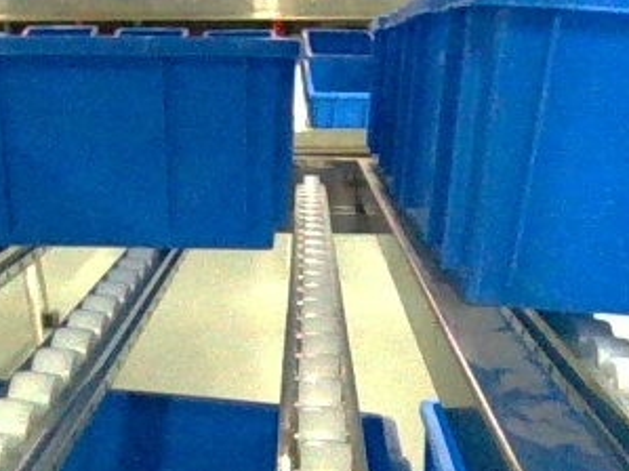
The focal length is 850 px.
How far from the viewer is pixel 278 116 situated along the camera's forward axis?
2.310 ft

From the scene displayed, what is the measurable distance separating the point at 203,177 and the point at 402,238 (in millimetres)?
172

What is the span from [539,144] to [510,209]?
0.122 ft

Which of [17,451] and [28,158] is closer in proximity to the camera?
[17,451]

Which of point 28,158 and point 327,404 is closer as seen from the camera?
point 327,404

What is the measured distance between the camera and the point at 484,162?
46.2 cm

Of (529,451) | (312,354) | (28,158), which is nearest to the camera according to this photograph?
(529,451)

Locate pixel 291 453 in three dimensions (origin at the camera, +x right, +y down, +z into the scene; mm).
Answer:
(-9, 93, 351)

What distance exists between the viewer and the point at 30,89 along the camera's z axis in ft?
2.260

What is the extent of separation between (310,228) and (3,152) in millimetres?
267

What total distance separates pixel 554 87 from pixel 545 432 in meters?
0.188

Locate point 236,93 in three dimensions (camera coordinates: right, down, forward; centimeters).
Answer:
(-6.2, -11.1, 69.2)

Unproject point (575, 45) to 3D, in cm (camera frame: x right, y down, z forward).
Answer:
(13.1, -9.4, 44.6)

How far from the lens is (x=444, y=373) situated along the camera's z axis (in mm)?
445

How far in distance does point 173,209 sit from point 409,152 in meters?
0.205

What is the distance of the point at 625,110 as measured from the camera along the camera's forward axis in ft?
1.491

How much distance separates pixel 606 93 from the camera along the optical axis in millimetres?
452

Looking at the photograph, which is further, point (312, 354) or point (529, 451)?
point (312, 354)

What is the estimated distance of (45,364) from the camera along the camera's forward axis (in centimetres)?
44.7

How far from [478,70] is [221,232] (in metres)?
0.312

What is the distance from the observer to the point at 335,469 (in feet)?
1.081

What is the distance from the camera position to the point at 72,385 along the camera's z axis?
43.6 cm

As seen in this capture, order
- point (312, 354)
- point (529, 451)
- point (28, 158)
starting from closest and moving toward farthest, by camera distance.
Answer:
1. point (529, 451)
2. point (312, 354)
3. point (28, 158)
